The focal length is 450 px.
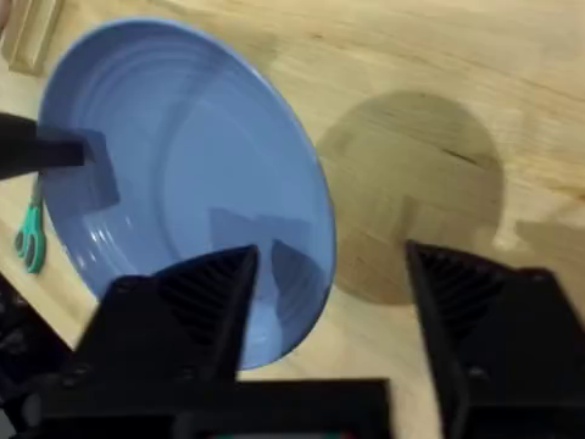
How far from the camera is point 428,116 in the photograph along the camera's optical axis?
0.351 m

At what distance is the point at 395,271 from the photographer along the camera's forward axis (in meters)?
0.371

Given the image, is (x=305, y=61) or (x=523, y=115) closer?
(x=523, y=115)

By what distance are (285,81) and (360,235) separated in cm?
17.0

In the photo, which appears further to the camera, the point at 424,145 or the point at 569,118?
the point at 424,145

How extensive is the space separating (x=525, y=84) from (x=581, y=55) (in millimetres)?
38

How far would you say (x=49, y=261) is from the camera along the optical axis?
71.3 cm

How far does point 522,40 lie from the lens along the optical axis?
1.012 feet

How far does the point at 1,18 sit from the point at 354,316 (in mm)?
679

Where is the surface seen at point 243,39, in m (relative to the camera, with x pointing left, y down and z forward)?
(0.051, -0.187, 0.466)

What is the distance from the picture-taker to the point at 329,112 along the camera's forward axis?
0.406 metres

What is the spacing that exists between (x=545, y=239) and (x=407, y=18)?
207 mm

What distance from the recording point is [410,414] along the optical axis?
367mm

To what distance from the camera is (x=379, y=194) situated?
37.8 centimetres

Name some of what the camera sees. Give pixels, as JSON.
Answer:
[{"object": "plate", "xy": [174, 183]}]

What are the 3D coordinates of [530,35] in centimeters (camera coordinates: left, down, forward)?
(-17.0, -13.2, 30.5)

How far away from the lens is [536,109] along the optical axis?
304mm
